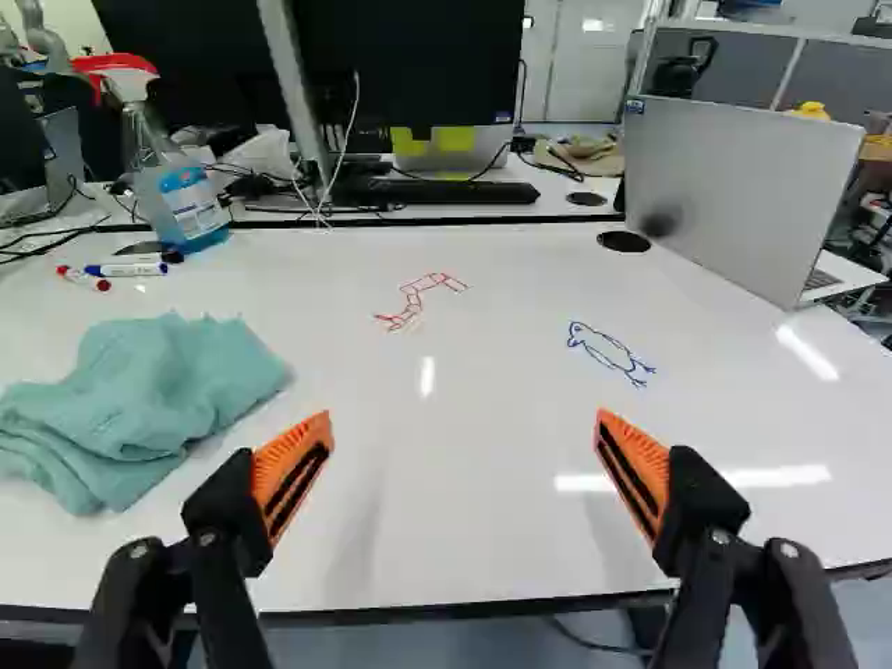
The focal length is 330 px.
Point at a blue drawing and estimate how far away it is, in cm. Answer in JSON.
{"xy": [600, 344], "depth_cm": 37.2}
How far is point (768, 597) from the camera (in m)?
0.098
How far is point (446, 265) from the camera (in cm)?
51.8
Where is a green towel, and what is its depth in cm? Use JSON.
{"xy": [156, 383], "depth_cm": 26.5}
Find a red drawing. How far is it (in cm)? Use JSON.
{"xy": [435, 279], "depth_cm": 48.7}
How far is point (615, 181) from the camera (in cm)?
86.0
